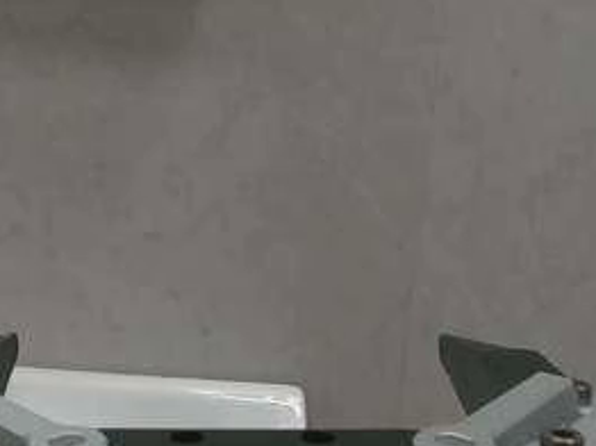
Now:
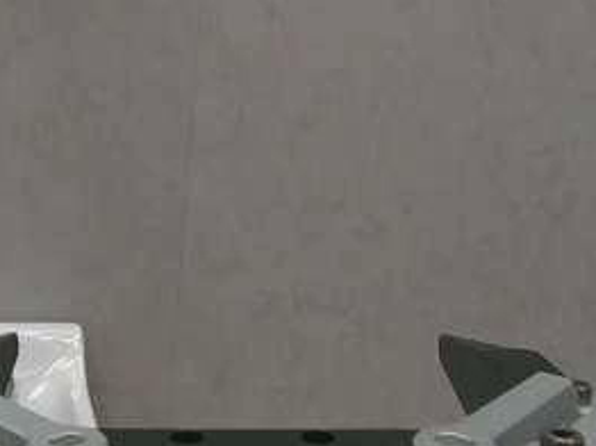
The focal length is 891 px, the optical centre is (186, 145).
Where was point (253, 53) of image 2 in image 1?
[493, 111]
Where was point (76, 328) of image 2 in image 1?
[295, 391]
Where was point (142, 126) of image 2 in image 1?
[371, 186]
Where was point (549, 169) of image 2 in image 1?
out of view
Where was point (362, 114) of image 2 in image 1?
out of view
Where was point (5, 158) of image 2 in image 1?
[231, 215]
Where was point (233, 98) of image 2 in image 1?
[469, 159]
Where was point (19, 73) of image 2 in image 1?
[248, 130]
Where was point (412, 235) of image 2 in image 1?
out of view
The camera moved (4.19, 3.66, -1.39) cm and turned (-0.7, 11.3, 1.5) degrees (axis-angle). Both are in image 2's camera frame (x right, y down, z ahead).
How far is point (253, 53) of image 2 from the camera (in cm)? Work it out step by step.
Same point in image 1: (493, 111)
Lens distortion: small
Corrected for the turn = (493, 111) rotated by (0.7, -11.3, -1.5) degrees = (306, 96)
Disparity in x = 306 - 253 = 53 px
Pixels from centre = 306 - 186 = 120 px
Depth = (focal length · move right - pixels from centre · move ahead) / disparity = (891 · 4.19 - 120 · (-1.39)) / 53 = (3733.29 - (-166.8)) / 53 = 3900.09 / 53 = 73.6 cm
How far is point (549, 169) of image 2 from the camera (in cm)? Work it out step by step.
Same point in image 1: out of view, so can't triangulate
Depth by eye ≈ 80.1 cm
